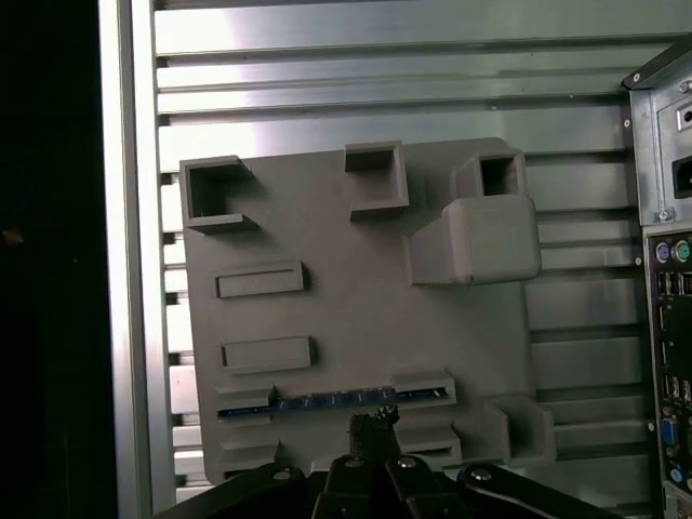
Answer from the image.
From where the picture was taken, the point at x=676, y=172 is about 26.3cm away.
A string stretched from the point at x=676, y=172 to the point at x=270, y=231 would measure 25.6cm.
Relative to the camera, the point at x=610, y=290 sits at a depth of 28.8cm.
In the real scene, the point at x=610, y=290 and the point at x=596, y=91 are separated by 13.7cm, point to point.
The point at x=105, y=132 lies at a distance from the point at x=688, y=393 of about 39.8cm.
